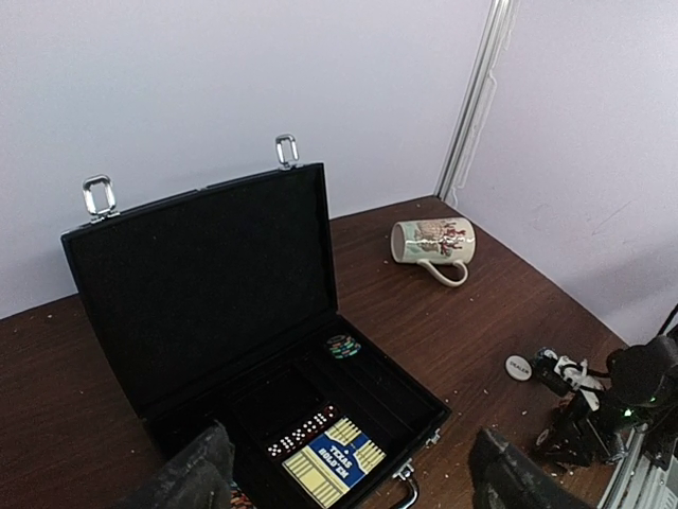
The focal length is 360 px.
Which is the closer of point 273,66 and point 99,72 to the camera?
point 99,72

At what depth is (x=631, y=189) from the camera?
569mm

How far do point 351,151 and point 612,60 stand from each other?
0.60 metres

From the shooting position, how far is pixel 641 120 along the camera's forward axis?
50.6cm

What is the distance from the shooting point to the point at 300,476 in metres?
0.31

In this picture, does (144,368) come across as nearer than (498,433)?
Yes

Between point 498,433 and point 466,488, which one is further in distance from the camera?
point 498,433

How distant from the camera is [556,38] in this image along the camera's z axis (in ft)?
1.92

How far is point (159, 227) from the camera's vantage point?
0.30 metres

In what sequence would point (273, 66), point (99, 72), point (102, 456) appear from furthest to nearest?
point (273, 66), point (99, 72), point (102, 456)

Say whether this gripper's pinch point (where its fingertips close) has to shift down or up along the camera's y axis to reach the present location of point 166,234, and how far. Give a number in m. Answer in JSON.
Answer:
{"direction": "up", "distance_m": 0.081}

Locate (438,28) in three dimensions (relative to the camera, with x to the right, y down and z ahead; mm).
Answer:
(187, -489, 610)

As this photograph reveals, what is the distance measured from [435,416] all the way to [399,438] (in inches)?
2.06

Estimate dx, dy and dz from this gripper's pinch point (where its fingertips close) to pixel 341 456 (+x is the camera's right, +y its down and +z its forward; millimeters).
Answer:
(-7, 148, 246)

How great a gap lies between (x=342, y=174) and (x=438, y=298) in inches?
12.11

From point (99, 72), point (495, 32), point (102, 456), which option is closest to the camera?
point (102, 456)

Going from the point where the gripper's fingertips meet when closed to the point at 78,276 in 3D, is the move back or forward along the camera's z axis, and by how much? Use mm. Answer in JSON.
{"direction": "forward", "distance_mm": 155}

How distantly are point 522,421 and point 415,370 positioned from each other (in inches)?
6.94

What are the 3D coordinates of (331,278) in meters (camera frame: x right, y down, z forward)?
(-0.022, 0.018, 0.478)

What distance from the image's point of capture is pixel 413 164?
0.83 m

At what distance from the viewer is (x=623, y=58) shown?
0.49 m

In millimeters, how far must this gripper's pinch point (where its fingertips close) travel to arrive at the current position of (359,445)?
295

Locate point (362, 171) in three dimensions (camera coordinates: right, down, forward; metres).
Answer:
(0.032, -0.197, 0.731)

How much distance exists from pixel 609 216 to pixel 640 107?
247mm

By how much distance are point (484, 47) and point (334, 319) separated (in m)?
0.73

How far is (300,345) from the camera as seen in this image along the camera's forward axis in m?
0.45

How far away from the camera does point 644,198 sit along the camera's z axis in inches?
21.65
